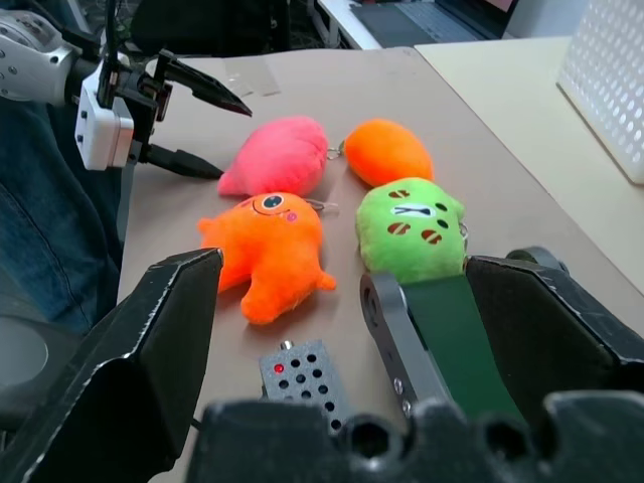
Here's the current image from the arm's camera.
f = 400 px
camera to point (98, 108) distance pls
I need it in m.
Close to 0.270 metres.
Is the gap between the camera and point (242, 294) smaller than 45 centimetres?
yes
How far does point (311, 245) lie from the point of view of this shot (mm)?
Maybe 273 millimetres.
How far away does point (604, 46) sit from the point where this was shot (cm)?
About 44.8 centimetres.
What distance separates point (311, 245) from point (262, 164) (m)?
Just about 0.094 metres.
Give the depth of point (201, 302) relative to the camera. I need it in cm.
Point (201, 302) sits about 8.3 centimetres away.
